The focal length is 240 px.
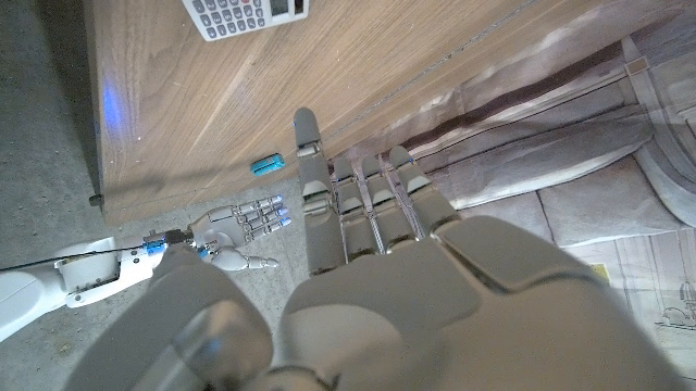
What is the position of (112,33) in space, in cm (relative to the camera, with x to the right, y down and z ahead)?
(-15.7, -10.5, 16.6)

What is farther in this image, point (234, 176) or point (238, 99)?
point (234, 176)

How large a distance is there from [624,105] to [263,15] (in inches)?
28.22

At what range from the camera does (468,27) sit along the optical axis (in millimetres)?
360

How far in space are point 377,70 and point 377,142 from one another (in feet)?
1.640

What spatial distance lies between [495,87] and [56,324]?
126.3 centimetres

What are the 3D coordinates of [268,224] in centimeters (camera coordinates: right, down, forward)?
(-17.1, 4.9, 56.0)

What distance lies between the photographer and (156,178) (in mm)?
485

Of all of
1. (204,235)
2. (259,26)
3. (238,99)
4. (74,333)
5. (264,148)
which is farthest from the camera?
(74,333)

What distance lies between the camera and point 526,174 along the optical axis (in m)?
0.583

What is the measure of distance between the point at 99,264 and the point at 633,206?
0.968 metres

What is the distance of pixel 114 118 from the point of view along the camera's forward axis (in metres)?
0.257

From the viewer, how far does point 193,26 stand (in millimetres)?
184

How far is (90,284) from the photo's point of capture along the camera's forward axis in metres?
0.364

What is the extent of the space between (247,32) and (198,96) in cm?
11.3

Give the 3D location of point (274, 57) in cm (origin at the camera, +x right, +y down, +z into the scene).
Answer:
(-7.1, -13.9, 25.5)

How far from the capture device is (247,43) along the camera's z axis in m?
0.222

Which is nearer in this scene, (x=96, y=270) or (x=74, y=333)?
(x=96, y=270)

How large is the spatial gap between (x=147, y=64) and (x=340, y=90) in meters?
0.267

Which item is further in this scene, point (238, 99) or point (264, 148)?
point (264, 148)

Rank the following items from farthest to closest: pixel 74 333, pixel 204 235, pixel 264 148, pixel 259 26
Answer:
pixel 74 333
pixel 264 148
pixel 204 235
pixel 259 26

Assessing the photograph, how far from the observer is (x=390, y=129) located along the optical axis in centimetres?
83.1

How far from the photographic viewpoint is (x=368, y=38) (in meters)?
0.286
